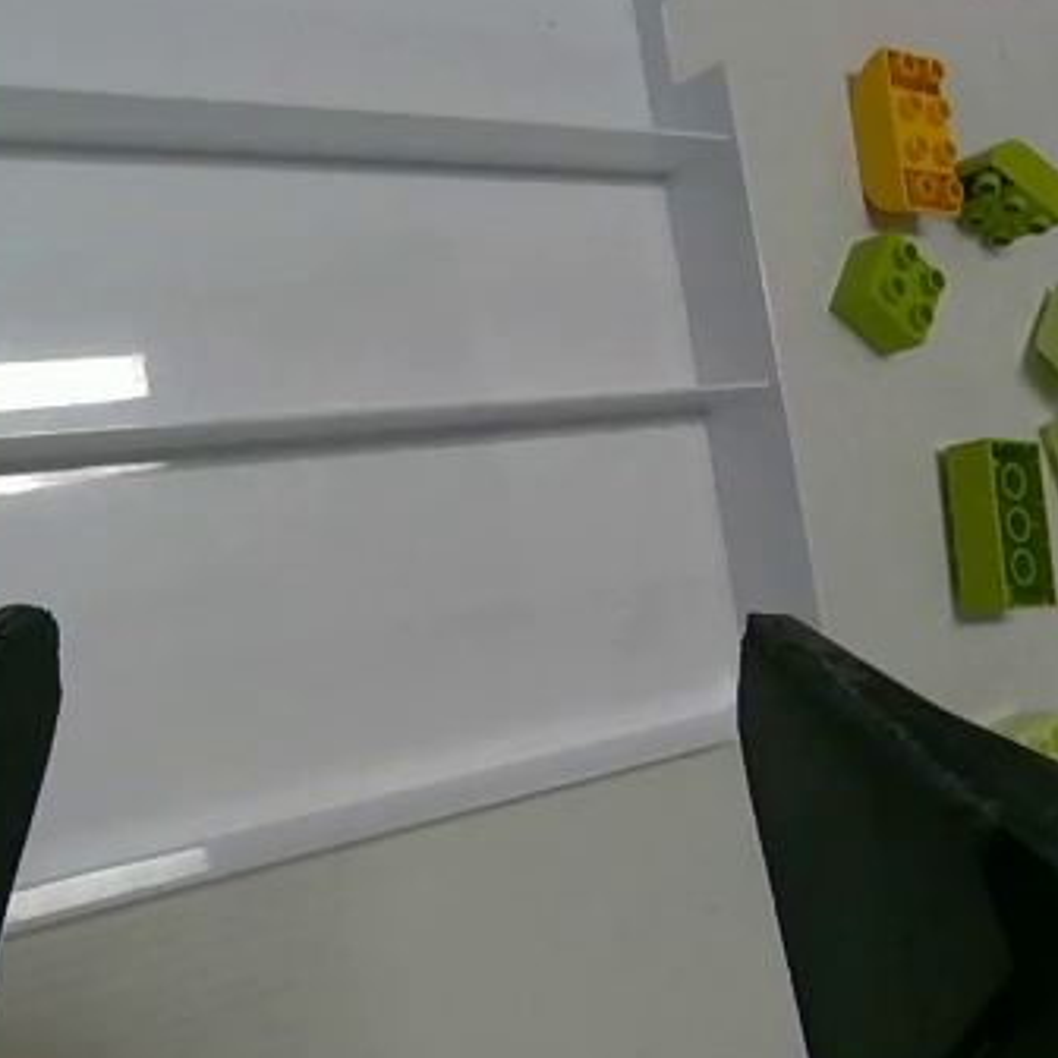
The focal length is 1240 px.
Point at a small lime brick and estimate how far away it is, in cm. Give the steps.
Position in the image: (889, 284)
Opposite edges: (850, 256), (929, 328)
Apparent span = sqrt((929 - 850)**2 + (328 - 256)**2) = 107 px
Real span ~ 3.9 cm
Distance = focal length * real span / apparent span = 1240 * 3.9 / 107 = 45.2 cm
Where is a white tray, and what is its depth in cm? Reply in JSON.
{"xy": [303, 313], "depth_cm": 34.2}
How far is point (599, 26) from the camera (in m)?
0.41
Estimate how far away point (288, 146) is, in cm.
34.5
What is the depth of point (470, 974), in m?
0.34
